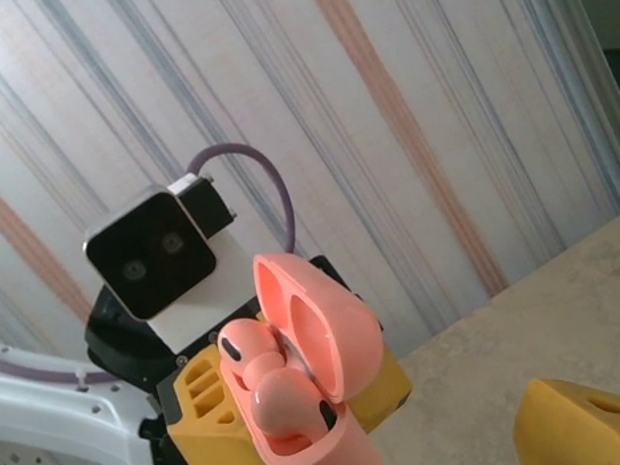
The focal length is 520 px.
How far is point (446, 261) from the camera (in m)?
0.792
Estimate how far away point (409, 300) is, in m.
0.803
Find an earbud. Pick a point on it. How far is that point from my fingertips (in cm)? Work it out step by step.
Where the fingertips would meet: at (251, 402), depth ≈ 9.4 cm
Earbud: at (248, 348), depth ≈ 13.3 cm
Ahead = object depth - fingertip depth = 13.3 - 9.4 = 3.9 cm
Right of the fingertips ≈ 0.0 cm
Down from the fingertips ≈ 0.1 cm
Total distance = √(ahead² + right² + down²) = √(3.9² + 0.0² + 0.1²) = 3.9 cm
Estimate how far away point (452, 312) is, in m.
0.815
